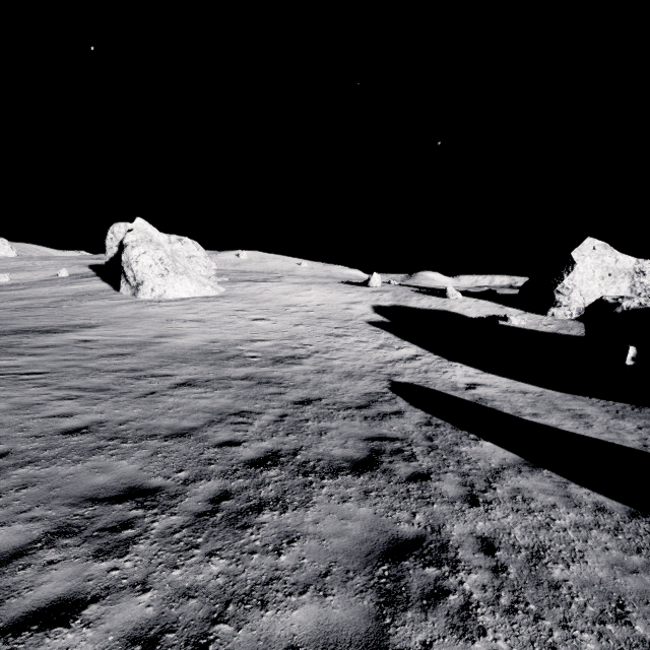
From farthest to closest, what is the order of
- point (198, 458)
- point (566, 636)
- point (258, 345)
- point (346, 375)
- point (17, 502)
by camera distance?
1. point (258, 345)
2. point (346, 375)
3. point (198, 458)
4. point (17, 502)
5. point (566, 636)

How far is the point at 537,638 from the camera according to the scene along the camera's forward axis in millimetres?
3418

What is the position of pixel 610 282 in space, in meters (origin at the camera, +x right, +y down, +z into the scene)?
(25.77, -3.80, 29.30)

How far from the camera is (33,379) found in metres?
9.82

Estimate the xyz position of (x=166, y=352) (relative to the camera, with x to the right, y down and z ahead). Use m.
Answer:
(-7.17, 1.26, 14.66)

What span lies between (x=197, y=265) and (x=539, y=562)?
39.8 m

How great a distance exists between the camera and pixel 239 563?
13.0 feet

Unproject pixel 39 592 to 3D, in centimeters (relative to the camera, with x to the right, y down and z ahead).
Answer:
(-289, 271, 329)

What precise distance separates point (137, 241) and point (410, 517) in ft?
109

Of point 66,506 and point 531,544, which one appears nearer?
point 66,506

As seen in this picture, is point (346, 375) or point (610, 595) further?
point (346, 375)

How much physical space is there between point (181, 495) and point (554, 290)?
35545mm

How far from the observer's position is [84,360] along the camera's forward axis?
12453 mm

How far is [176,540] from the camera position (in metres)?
4.20

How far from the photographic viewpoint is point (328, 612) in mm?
3434

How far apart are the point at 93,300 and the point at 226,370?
21.4m

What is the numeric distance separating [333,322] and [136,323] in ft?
45.4

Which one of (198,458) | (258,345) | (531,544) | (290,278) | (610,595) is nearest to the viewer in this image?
(610,595)

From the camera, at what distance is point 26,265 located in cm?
5716

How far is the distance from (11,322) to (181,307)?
10.0 m

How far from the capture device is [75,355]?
506 inches

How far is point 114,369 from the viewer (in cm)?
1173

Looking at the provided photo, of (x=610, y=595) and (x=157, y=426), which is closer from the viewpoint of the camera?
(x=610, y=595)
